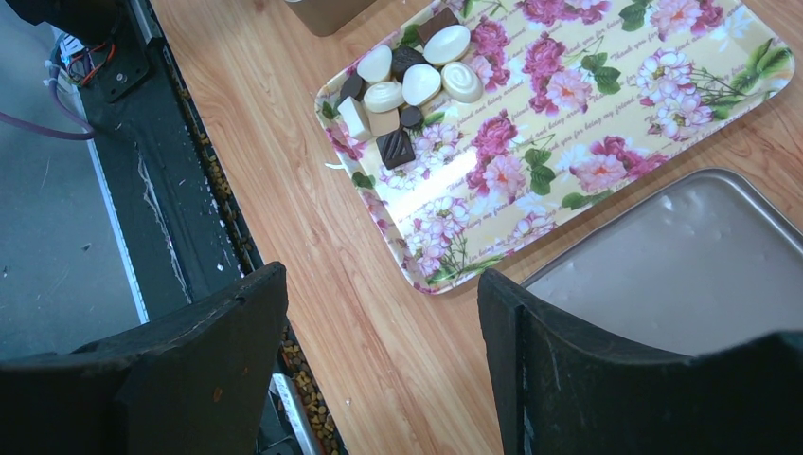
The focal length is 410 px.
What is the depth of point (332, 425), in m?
0.350
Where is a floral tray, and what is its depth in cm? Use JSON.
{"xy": [617, 78], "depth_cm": 29.9}
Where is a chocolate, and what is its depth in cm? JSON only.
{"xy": [397, 152], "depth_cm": 33.0}
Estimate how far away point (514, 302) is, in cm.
10.4
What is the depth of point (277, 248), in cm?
37.4
